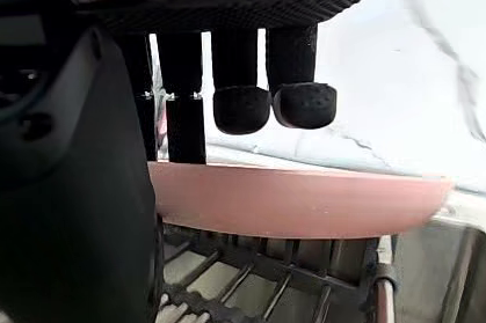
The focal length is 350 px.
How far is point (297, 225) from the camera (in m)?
0.100
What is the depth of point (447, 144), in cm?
37.4
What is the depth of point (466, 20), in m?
0.365
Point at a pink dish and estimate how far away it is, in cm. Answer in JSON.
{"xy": [220, 198], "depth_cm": 10.5}
